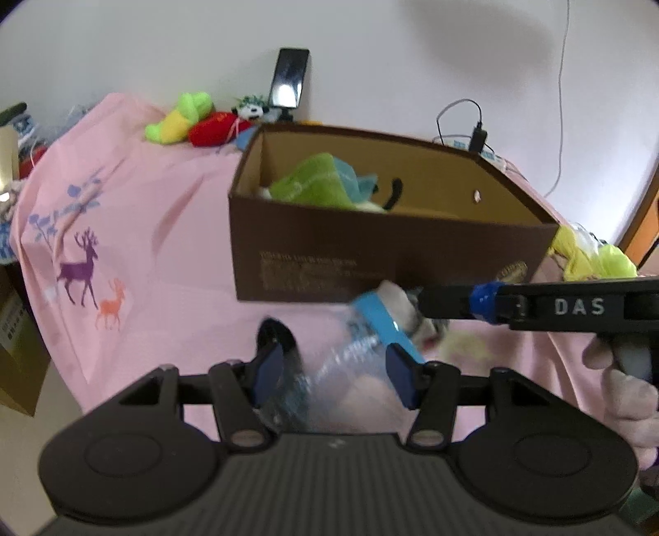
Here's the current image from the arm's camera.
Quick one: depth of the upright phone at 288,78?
58.2cm
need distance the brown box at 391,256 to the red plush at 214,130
50.3cm
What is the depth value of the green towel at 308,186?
25.2cm
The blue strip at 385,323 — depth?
22.4cm
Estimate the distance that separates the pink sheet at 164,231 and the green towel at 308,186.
21.5cm
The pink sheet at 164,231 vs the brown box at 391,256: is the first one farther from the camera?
yes
